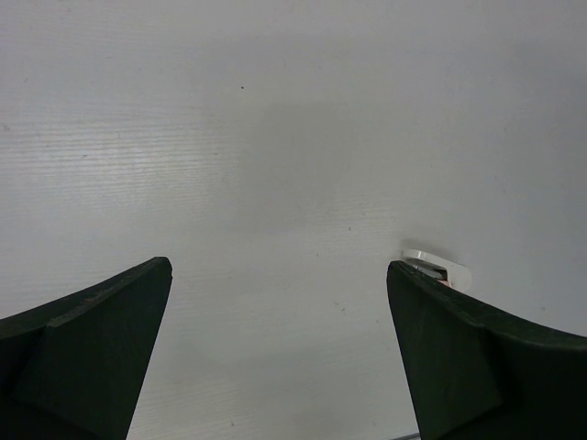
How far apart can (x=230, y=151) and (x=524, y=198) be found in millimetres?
314

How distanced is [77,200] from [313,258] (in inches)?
7.79

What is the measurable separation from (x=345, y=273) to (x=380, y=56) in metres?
0.22

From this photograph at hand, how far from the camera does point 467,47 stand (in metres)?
0.38

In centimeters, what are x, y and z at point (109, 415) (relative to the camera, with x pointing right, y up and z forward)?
(-5.1, -5.4, 10.1)

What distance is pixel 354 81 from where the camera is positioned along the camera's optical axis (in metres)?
0.35

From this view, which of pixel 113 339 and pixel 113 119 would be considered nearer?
pixel 113 339

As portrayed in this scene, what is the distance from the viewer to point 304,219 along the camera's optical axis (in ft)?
1.05

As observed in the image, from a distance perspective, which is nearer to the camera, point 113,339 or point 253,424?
point 113,339

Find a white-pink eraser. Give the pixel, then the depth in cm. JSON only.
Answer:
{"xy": [436, 269], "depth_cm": 32.9}

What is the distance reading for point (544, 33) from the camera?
41.3 cm

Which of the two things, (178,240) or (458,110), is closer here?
(178,240)

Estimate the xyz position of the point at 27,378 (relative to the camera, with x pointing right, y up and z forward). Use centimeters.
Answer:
(-5.2, -3.0, 7.0)

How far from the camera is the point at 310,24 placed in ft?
1.12

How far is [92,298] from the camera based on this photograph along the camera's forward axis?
0.10 m

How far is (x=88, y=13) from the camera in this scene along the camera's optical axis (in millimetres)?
295

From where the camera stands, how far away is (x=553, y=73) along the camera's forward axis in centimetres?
41.0

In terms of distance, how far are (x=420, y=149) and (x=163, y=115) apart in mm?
244
